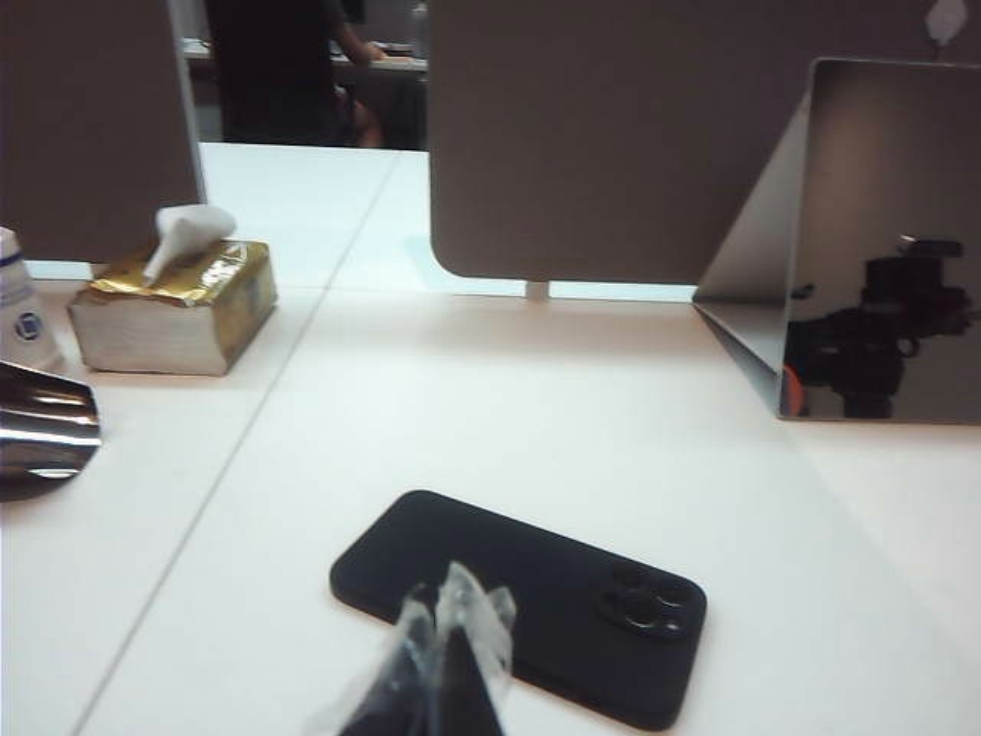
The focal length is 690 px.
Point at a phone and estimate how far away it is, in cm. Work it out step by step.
Location: (607, 624)
Opposite edges: (367, 532), (691, 665)
Apparent size = √((691 − 367)² + (665 − 532)²) = 350 px
True size ≈ 16.1 cm
Distance from the camera = focal length × true size ÷ apparent size = 690 × 16.1 ÷ 350 = 31.7 cm
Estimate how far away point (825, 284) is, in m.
0.46
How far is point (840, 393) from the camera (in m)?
0.48
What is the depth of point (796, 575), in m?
0.34
